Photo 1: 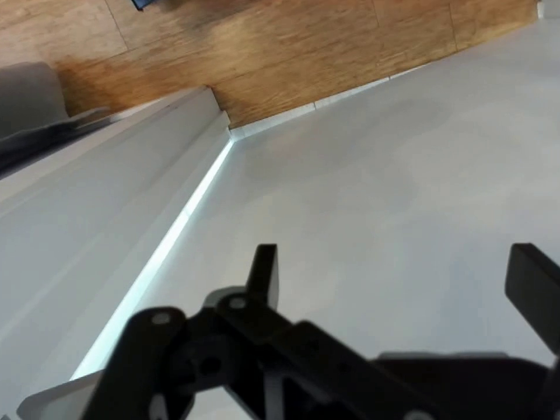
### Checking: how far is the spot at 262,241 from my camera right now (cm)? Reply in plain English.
Approximately 49.6 centimeters.

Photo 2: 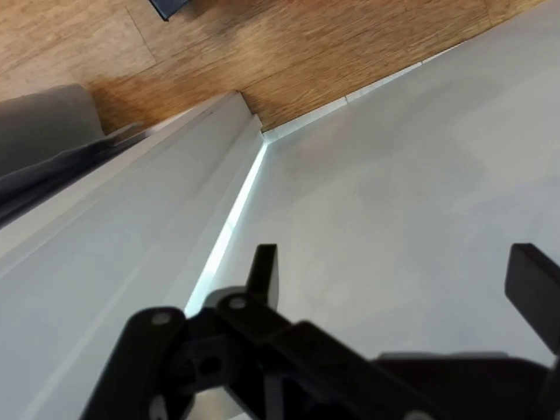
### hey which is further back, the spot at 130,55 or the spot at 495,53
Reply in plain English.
The spot at 130,55, it's more distant.

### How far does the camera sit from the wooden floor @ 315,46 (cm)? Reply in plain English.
The wooden floor @ 315,46 sits about 105.8 centimeters away.

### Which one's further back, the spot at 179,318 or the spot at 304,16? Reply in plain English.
The spot at 304,16 is further away.

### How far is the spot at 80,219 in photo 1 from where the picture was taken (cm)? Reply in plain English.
The depth is 43.6 centimeters.

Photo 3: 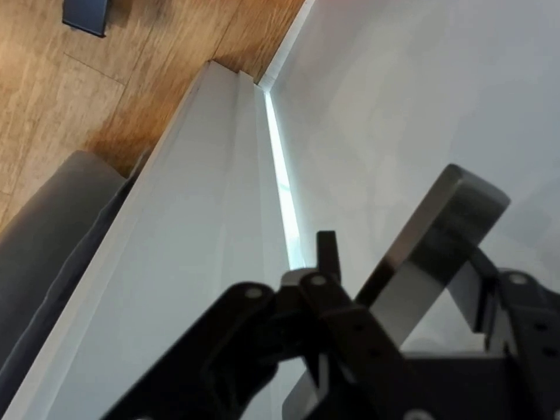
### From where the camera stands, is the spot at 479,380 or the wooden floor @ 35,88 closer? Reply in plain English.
I'd say the spot at 479,380.

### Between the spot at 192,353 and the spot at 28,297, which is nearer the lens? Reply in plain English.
The spot at 192,353 is closest.

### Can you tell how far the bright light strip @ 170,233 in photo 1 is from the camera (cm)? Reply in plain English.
I'd estimate 61.9 centimeters.

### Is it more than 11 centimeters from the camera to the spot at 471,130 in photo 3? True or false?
True.

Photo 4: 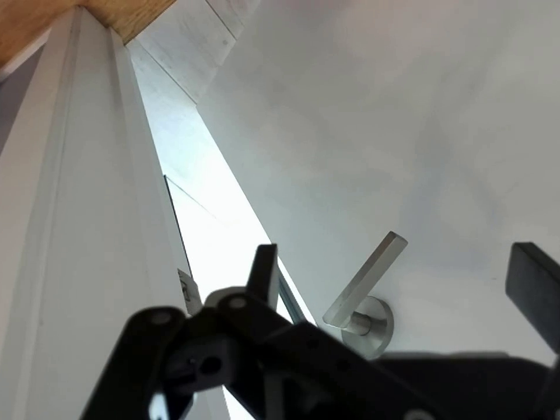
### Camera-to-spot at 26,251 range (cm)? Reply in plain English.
That's 24.0 centimeters.

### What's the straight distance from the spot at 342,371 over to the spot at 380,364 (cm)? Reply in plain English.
Straight line: 1.4 centimeters.

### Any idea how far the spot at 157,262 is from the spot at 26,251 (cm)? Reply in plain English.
I get 10.3 centimeters.

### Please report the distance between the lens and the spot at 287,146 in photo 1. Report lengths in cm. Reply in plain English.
It's 87.5 centimeters away.

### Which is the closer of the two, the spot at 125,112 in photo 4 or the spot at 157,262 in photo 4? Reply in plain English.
I'd say the spot at 157,262 in photo 4.

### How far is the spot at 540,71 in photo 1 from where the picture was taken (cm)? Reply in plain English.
Close to 64.6 centimeters.

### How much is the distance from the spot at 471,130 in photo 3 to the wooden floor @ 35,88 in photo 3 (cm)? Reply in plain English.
Best guess: 109.0 centimeters.

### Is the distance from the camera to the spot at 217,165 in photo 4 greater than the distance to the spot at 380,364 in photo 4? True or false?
True.

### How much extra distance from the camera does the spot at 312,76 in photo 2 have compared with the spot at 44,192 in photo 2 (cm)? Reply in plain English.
Something like 30.8 centimeters.

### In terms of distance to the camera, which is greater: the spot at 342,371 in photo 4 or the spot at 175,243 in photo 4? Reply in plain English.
The spot at 175,243 in photo 4, by depth.

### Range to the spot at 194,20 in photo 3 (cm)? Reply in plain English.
That's 99.3 centimeters.

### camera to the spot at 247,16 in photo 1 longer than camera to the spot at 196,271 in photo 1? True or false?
True.

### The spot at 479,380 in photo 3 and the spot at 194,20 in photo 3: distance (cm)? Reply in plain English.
Approximately 104.6 centimeters.

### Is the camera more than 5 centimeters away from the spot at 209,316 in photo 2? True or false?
True.

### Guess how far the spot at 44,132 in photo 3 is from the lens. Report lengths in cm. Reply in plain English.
About 111.5 centimeters from the camera.

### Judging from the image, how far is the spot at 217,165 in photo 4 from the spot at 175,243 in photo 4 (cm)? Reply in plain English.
101.6 centimeters

